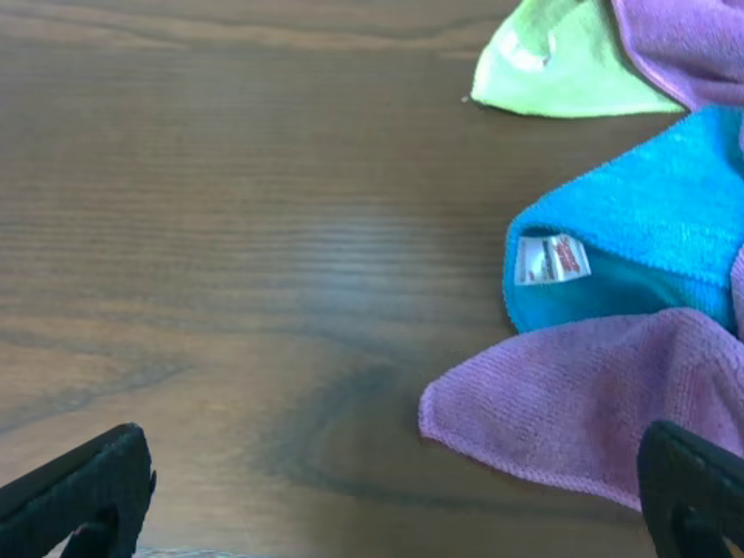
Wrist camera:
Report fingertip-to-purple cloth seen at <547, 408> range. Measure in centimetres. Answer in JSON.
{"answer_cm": 9.2}

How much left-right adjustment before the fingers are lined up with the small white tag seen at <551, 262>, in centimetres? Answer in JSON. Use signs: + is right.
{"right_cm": 6.9}

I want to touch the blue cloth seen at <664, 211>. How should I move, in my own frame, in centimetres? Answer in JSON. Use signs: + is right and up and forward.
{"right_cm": 11.2, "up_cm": 1.1, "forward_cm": 12.5}

